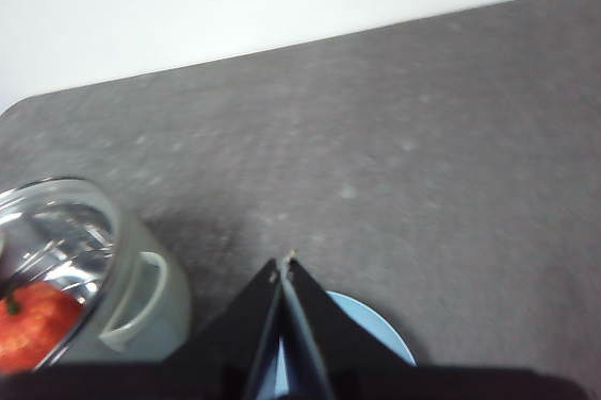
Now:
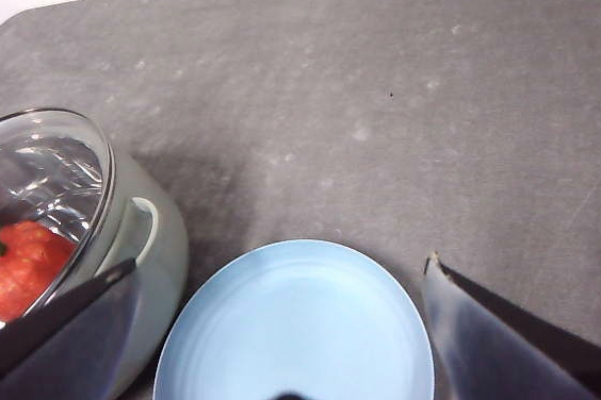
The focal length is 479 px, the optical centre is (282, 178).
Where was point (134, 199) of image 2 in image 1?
[143, 253]
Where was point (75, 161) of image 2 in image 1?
[86, 225]
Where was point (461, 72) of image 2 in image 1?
[433, 135]
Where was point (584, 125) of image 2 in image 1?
[545, 175]
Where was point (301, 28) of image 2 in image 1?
[287, 102]
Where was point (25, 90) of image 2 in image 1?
[30, 168]
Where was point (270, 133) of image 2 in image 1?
[263, 196]
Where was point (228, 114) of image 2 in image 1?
[224, 180]
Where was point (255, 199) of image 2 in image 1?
[252, 256]
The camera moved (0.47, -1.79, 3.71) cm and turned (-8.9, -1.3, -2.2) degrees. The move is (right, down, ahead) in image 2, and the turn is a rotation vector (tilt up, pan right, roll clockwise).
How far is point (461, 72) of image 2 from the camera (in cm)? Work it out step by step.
Match in image 1: (433, 135)
Lens distortion: small
Corrected for the turn = (433, 135) rotated by (8.9, 1.3, 2.2) degrees = (452, 64)
Shift in x = 452 - 461 = -9 px, too small to triangulate
Estimated depth: about 46.8 cm
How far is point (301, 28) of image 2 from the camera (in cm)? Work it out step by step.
Match in image 1: (287, 102)
Lens distortion: small
Corrected for the turn = (287, 102) rotated by (8.9, 1.3, 2.2) degrees = (303, 24)
Shift in y = 24 - 28 = -4 px, too small to triangulate
Estimated depth: about 60.1 cm
